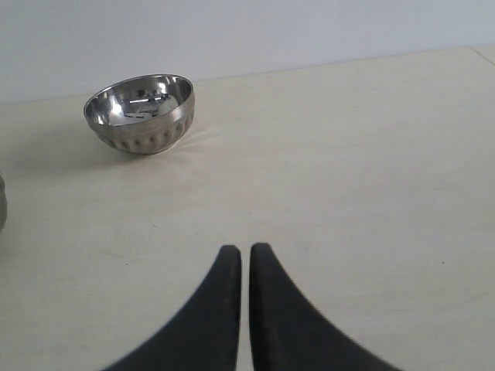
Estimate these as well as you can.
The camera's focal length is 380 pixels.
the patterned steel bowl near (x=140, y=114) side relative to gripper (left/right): left
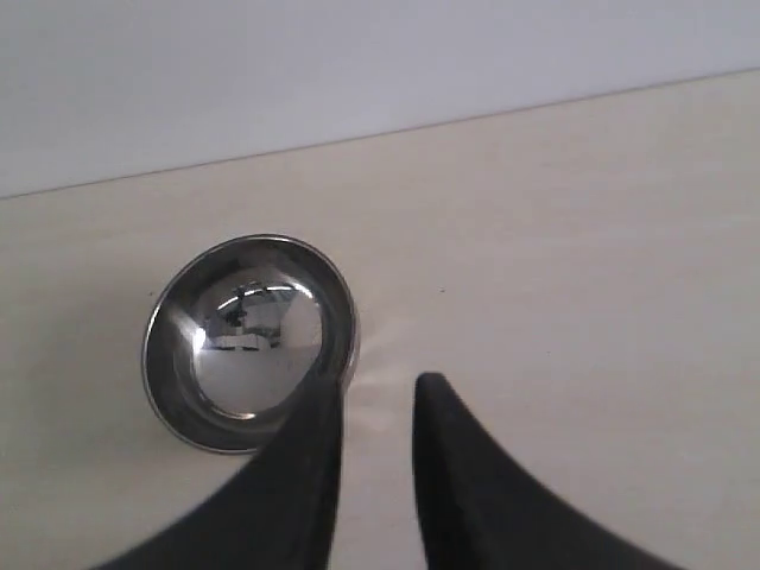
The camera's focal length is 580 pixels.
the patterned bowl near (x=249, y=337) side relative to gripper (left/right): left
